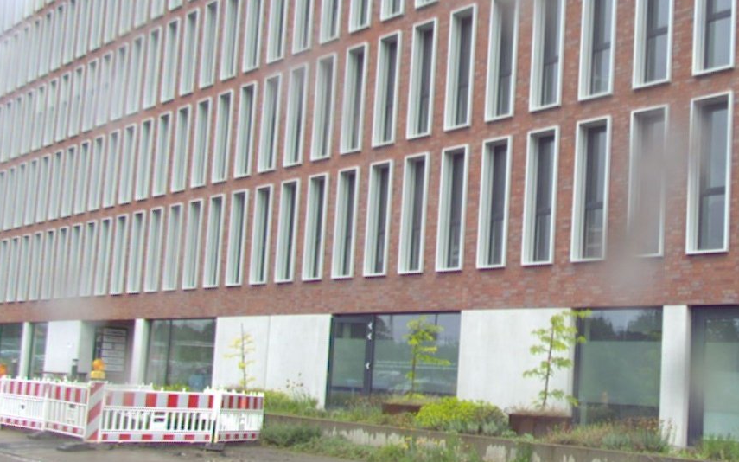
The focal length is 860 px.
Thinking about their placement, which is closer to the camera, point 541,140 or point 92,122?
point 541,140

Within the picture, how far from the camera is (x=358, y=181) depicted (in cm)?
2360

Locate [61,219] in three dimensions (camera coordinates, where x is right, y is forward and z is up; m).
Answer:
(-12.80, 38.61, 0.39)

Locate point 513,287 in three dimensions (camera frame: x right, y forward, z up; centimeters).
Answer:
(321, 1881, -120)

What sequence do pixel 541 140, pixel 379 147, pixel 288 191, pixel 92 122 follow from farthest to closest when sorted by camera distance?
pixel 92 122 → pixel 288 191 → pixel 379 147 → pixel 541 140

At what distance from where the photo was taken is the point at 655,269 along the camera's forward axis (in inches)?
632

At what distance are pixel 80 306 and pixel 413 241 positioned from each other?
743 inches

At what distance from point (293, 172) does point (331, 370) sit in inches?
242

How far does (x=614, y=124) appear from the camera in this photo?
17336 millimetres

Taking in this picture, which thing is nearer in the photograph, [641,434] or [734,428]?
[641,434]

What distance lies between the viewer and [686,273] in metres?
15.6

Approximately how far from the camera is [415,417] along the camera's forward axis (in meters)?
16.9

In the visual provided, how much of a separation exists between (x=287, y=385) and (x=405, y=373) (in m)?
6.88

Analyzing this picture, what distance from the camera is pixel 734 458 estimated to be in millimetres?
11720

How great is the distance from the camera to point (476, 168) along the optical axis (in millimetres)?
20254

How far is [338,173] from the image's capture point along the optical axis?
79.6ft

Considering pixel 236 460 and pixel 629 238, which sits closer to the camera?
pixel 629 238

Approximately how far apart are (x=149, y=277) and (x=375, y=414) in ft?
51.7

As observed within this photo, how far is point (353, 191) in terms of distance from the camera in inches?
931

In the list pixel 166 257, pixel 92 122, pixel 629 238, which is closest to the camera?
pixel 629 238

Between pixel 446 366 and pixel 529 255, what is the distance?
11.2 ft

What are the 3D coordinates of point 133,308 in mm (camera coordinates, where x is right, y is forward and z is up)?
(-8452, 32547, -2775)

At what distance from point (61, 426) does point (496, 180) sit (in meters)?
10.5
